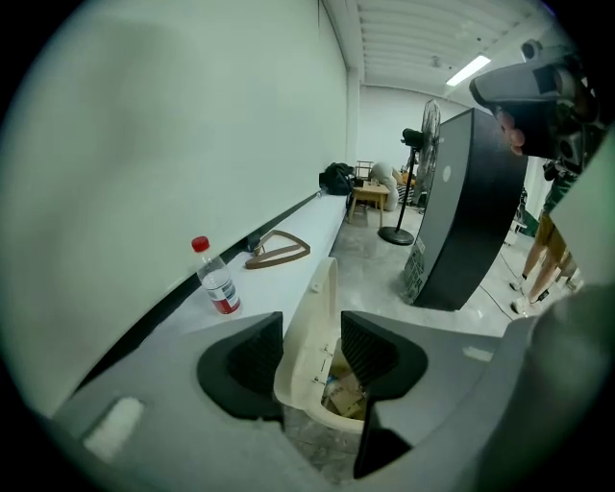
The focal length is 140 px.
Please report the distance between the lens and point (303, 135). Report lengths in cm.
73.8 cm
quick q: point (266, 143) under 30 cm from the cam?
no
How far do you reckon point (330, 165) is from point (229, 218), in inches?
53.2 in
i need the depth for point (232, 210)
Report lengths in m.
0.404 m
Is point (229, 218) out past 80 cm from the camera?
no
